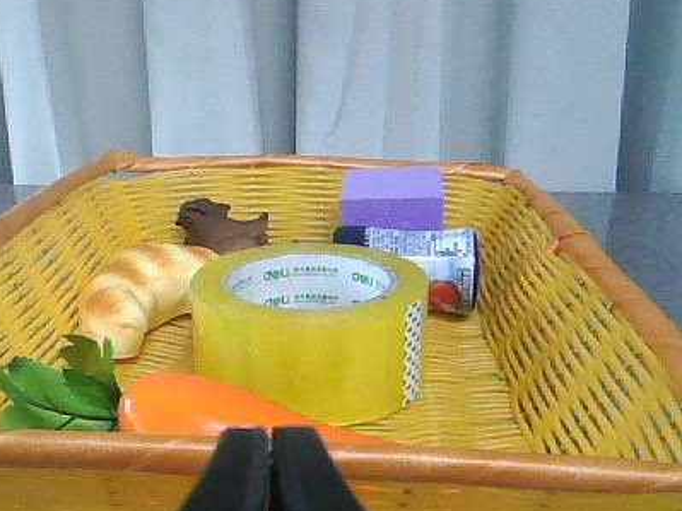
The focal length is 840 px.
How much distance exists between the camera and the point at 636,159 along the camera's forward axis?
0.75 m

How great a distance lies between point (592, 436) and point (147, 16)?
1.758 ft

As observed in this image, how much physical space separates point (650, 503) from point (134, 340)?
252 millimetres

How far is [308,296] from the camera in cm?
43.0

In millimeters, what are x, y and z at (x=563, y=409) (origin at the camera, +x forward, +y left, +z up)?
(336, -86, -60)

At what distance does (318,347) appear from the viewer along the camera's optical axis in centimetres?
33.9

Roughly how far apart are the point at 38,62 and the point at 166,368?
0.42 meters

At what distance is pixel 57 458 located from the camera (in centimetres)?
20.3

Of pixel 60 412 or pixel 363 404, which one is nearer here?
pixel 60 412

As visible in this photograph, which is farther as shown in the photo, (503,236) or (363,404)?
(503,236)

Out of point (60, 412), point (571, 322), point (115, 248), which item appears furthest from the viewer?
point (115, 248)

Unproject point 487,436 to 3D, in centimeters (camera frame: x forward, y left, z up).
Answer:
(35.1, -6.0, -7.4)

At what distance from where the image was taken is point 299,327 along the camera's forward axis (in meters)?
0.34

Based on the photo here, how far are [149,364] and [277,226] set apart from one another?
0.595 feet

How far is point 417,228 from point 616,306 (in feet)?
0.52

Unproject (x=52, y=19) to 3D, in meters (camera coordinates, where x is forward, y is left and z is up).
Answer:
(0.700, 0.243, 0.198)

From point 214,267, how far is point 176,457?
0.20 meters

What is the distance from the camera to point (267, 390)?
1.138ft

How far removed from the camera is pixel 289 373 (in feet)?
1.12

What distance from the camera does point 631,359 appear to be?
30.8cm

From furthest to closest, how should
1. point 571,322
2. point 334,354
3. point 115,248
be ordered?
point 115,248, point 571,322, point 334,354

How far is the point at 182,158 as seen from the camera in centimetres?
56.2

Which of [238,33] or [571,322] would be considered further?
[238,33]
